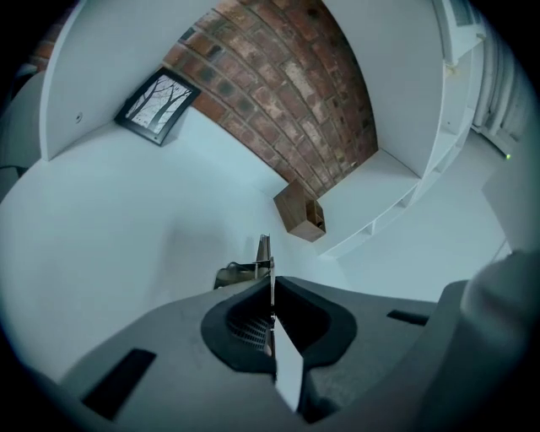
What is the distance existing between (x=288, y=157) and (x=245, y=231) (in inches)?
14.09

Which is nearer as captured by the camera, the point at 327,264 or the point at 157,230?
the point at 157,230

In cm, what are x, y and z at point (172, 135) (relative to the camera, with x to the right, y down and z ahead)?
(-23.2, -18.9, 22.8)

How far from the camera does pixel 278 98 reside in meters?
0.30

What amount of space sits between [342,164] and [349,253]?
1.606 ft

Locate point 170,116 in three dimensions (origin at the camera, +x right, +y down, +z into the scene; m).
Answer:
(-0.200, -0.197, 0.174)

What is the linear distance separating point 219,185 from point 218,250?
16.2 cm

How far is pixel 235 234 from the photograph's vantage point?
0.22 meters

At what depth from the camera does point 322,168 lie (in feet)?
1.81

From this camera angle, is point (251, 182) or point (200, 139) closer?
point (200, 139)

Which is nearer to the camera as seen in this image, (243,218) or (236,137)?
(243,218)

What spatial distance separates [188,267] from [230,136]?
311 mm

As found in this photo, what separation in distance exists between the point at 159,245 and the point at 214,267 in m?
0.07

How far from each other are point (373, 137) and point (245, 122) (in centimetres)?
60.4

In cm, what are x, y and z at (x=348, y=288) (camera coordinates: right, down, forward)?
(41.0, 38.4, 55.5)

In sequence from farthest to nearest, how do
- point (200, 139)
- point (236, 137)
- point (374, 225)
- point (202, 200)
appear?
point (374, 225) > point (236, 137) > point (200, 139) > point (202, 200)

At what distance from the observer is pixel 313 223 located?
44.5 centimetres

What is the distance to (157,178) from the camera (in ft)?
0.51

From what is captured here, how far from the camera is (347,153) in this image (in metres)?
0.51

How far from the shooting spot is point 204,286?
126mm

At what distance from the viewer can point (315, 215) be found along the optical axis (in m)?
0.45

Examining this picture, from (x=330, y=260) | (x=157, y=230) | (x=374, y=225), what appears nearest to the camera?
(x=157, y=230)

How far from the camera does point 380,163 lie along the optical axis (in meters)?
0.42
